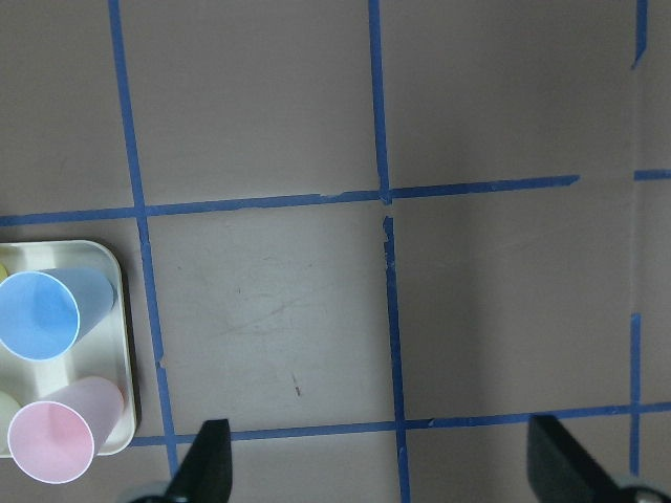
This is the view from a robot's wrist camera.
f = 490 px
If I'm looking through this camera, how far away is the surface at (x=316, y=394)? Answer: 49.4 centimetres
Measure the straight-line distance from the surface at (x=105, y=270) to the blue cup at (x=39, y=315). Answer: 6.9 centimetres
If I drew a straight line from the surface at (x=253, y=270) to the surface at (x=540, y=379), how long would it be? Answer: 30.7 centimetres
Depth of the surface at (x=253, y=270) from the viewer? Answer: 47.5 centimetres
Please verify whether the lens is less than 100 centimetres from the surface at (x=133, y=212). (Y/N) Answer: Y
